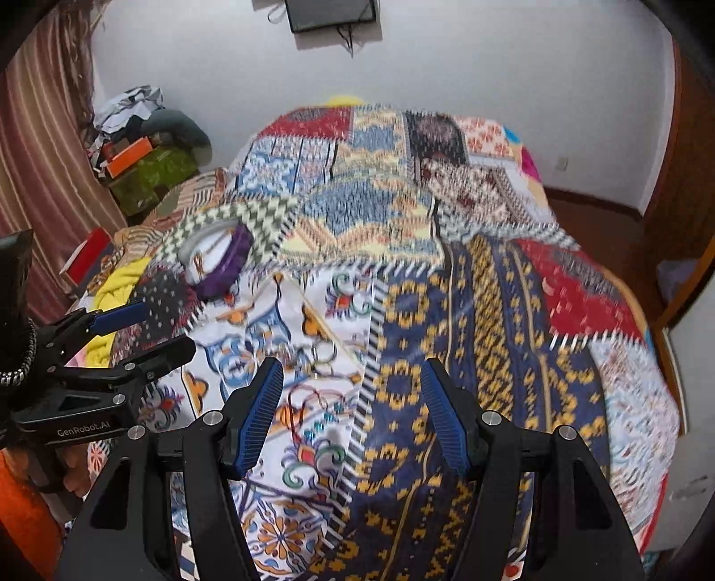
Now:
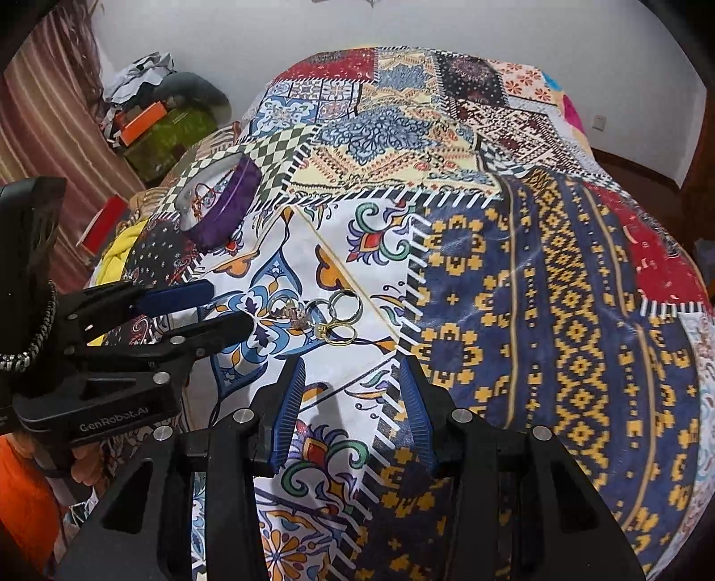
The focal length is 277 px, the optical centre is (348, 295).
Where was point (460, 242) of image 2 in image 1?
[409, 302]
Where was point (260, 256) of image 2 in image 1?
[255, 309]
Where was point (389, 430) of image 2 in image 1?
[360, 437]
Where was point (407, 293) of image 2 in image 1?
[369, 340]
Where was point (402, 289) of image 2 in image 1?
[366, 338]
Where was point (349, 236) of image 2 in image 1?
[327, 298]
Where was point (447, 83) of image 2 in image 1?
[413, 144]
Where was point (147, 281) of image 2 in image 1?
[151, 322]
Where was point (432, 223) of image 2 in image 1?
[389, 288]
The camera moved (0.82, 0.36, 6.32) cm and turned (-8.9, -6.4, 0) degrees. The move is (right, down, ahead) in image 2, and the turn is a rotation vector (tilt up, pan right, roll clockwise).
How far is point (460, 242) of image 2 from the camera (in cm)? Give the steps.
Same point in image 1: (409, 302)
Lens distortion: too large to triangulate
Depth by eye ~ 16.0 cm
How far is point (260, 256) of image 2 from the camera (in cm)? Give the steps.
Same point in image 1: (255, 309)
Lens distortion: small
Corrected for the turn = (255, 309) rotated by (8.9, 6.4, 0) degrees = (288, 266)
Disparity in x = 288 - 260 = 28 px
Pixels from centre = 288 - 348 = -60 px
Depth = (focal length * move right - pixels from centre * move ahead) / disparity = (277 * 0.82 - (-60) * 6.32) / 28 = (227.14 - (-379.2)) / 28 = 606.34 / 28 = 21.7 cm
